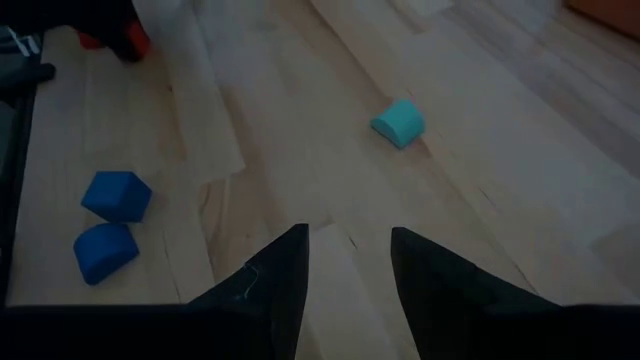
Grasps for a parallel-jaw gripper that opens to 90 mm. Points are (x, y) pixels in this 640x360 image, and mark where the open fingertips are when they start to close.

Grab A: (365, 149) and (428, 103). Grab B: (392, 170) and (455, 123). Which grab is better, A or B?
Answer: A

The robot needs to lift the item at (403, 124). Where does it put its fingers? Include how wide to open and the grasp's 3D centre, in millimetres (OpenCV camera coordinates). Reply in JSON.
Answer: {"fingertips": [[374, 143], [420, 110]], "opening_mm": 53, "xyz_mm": [62, -47, 272]}

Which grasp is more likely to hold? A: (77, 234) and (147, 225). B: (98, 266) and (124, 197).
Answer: A

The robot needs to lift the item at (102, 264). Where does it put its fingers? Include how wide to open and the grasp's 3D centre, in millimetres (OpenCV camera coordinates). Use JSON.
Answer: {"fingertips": [[90, 222], [151, 209]], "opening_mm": 51, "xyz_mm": [-160, 26, 255]}

